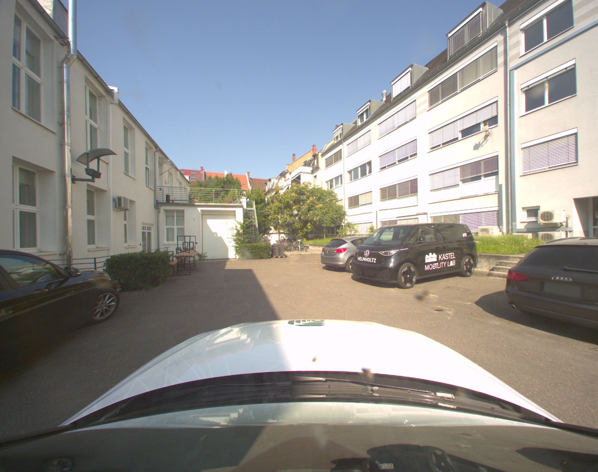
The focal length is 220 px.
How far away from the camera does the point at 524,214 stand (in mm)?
11684

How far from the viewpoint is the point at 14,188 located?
18.0 ft

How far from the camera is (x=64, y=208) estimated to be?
700cm

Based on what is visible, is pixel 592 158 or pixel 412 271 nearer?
pixel 412 271

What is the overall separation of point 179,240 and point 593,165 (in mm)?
22615

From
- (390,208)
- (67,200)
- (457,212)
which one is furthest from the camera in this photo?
(390,208)

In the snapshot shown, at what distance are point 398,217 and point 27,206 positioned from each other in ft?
67.4

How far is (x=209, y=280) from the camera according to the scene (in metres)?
7.62

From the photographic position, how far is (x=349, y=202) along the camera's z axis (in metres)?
26.1

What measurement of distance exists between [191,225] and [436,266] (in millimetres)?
15085

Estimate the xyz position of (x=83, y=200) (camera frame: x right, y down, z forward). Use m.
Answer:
(-7.83, -1.20, 7.96)

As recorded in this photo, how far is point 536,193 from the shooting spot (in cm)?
1115

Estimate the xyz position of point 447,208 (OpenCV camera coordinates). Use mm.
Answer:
(9841, -1737, 15282)

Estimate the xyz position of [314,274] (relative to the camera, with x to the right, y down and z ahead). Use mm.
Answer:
(434, 1548, 8884)

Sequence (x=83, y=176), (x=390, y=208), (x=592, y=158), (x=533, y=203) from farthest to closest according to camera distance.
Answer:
(x=390, y=208), (x=533, y=203), (x=592, y=158), (x=83, y=176)

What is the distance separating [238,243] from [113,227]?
23.9 ft

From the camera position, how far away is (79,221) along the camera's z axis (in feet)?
25.5

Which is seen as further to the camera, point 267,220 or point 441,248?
point 267,220

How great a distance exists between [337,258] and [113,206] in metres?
10.1

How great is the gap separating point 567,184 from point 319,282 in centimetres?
1248

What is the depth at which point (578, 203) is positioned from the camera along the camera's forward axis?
10.3 metres

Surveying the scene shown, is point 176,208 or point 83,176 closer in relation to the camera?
point 83,176

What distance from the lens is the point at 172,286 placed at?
6.84 metres
